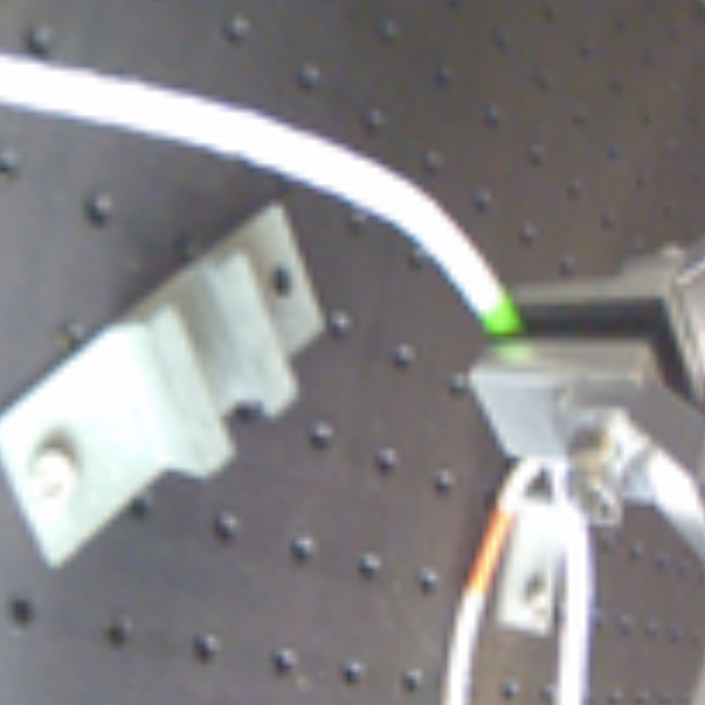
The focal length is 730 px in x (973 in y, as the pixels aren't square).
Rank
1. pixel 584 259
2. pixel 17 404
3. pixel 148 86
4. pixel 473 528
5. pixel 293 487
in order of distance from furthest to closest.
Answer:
pixel 584 259 > pixel 473 528 > pixel 293 487 > pixel 148 86 > pixel 17 404

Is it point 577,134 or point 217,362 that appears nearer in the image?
point 217,362

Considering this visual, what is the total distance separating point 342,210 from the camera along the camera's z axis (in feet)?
0.712

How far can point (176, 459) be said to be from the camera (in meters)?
0.171

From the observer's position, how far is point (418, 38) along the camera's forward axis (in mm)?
238

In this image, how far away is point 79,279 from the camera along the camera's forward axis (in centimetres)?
17.0

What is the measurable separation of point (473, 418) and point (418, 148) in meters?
0.072

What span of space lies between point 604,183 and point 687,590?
16.6cm

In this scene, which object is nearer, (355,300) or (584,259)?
(355,300)

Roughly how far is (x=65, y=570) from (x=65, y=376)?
0.036 meters

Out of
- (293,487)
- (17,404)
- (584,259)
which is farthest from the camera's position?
(584,259)

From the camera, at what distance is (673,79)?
13.58 inches

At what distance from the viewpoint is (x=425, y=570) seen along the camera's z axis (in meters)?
0.234

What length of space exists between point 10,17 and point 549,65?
205 mm

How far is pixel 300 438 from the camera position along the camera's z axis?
0.207m

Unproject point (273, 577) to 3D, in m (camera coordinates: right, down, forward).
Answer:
(-0.022, 0.048, 0.200)

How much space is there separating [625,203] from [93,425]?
0.796ft

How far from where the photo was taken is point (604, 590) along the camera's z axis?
295mm

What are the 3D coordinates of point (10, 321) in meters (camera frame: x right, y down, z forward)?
(-0.081, -0.006, 0.159)

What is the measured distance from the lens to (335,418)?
0.214 metres

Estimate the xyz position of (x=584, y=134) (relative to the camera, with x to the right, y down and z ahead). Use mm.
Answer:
(98, -69, 293)

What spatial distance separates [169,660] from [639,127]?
271 millimetres

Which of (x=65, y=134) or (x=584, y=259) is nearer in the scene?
(x=65, y=134)
